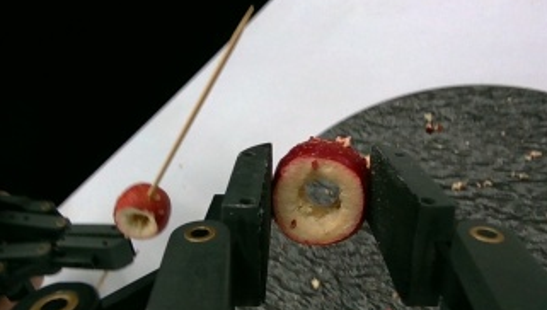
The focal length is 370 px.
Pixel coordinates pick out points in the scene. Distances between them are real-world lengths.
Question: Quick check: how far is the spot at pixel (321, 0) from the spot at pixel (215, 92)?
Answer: ~179 mm.

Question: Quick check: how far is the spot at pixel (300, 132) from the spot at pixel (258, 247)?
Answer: ~236 mm.

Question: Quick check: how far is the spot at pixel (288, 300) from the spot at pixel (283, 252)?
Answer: ~29 mm.

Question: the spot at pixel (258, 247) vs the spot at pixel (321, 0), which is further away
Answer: The spot at pixel (321, 0).

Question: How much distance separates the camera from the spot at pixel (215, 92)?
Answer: ~458 mm.

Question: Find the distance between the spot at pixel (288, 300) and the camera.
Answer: ~193 mm.

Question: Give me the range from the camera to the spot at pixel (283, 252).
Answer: ~214 mm.

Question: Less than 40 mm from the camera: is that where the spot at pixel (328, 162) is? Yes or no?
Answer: No.

